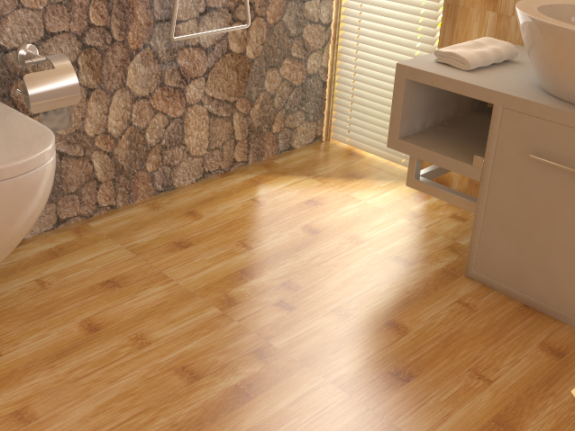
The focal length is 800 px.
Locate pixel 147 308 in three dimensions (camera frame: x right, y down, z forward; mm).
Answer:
(-376, 248, 2135)

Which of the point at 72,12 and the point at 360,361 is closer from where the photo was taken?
the point at 360,361

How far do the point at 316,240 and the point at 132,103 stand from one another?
728 mm

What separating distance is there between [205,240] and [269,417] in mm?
819

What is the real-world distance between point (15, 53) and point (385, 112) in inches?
56.6

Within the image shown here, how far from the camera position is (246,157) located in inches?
117

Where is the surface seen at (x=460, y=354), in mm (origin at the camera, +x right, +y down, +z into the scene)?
(429, 347, 2042)

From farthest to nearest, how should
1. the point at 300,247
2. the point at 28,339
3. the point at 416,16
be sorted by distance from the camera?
the point at 416,16 > the point at 300,247 > the point at 28,339

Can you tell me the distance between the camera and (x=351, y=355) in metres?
2.01

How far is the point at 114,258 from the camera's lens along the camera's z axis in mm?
2354

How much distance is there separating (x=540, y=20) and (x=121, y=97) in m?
1.24

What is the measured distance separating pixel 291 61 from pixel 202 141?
19.0 inches

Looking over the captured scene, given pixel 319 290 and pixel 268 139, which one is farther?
pixel 268 139

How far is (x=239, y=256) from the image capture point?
241 centimetres

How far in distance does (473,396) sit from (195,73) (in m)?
1.37

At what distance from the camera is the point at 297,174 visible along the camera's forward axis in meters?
2.99

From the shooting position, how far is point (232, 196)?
2781 mm

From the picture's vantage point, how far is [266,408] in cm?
181

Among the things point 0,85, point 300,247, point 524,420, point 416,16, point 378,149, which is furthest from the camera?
point 378,149

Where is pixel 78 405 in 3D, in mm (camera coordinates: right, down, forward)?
(-464, 423, 1776)

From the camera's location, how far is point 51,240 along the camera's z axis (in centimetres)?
243

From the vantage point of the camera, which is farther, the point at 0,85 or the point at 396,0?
the point at 396,0

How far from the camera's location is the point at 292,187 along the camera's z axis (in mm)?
2877
